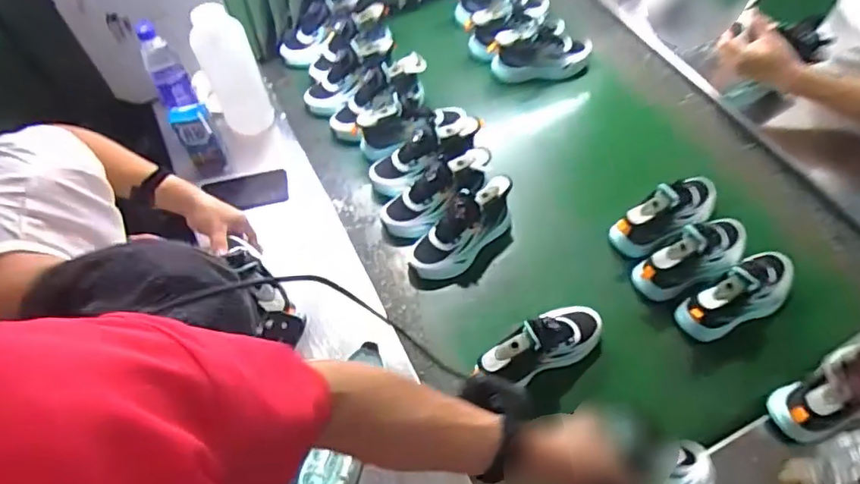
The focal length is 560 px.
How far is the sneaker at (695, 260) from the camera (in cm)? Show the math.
Opposite edges: (642, 296), (741, 223)
True span parallel to the image plane: about 19.6 cm
Span in pixels = sqrt((741 - 642)^2 + (296 - 223)^2) = 123 px
Depth = focal length * true span / span in pixels = 560 * 19.6 / 123 = 89.2 cm
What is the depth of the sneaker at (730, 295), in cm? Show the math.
Opposite edges: (686, 334), (792, 261)
True span parallel to the image plane: about 19.6 cm
Span in pixels = sqrt((792 - 686)^2 + (334 - 261)^2) = 129 px
Depth = focal length * true span / span in pixels = 560 * 19.6 / 129 = 85.1 cm
